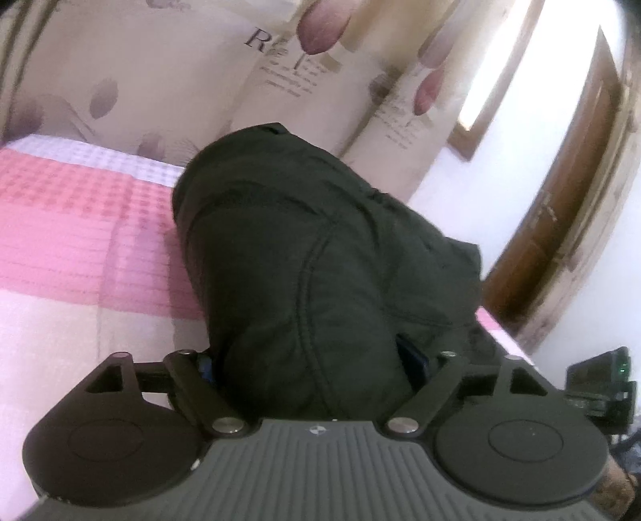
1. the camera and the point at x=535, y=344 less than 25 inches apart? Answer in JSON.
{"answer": false}
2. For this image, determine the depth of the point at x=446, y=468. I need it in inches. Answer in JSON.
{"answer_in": 1.7}
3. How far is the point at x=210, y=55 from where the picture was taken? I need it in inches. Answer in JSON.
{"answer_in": 16.0}
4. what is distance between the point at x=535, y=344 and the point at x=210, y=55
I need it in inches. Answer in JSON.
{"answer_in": 71.9}
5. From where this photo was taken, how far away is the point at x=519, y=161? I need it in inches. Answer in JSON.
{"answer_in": 30.7}
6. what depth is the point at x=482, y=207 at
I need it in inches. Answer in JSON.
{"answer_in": 33.2}
